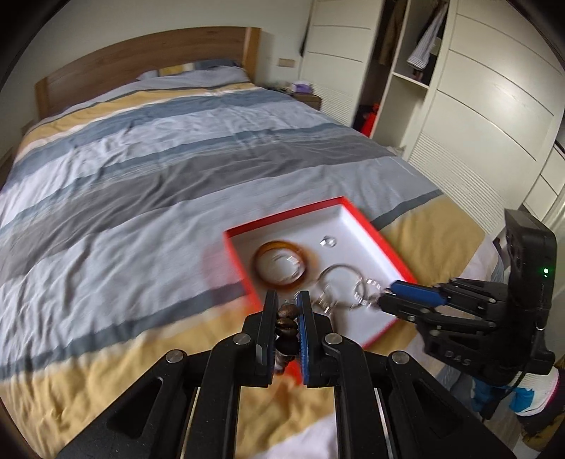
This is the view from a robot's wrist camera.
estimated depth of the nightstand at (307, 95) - 60.1in
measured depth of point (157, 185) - 14.6in
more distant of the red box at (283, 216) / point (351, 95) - Point (351, 95)
